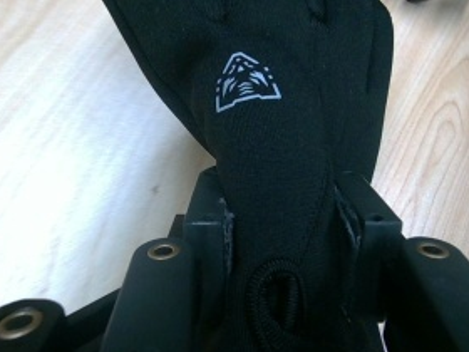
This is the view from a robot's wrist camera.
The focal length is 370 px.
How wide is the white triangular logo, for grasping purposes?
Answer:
I'd estimate 16 millimeters.
